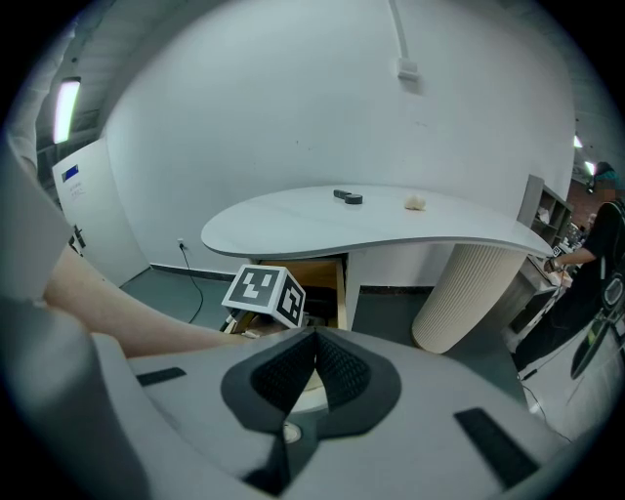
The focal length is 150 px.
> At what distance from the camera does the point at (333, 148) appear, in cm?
Looks like 59.1 centimeters.
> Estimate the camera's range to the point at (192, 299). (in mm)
Estimated at 1075 millimeters.
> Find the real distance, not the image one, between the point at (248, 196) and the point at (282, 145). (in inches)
Approximately 13.4 inches.
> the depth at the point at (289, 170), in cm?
I'd estimate 67.2 centimeters.
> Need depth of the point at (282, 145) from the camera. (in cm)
About 61.1 centimeters from the camera.
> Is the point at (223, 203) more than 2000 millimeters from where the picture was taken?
Nope.
